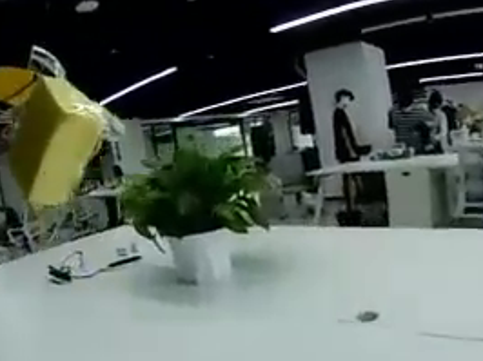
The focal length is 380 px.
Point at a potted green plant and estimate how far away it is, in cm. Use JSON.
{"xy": [195, 198], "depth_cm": 84.5}
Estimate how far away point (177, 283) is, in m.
0.954
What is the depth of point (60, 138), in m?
0.251
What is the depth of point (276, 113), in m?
5.814
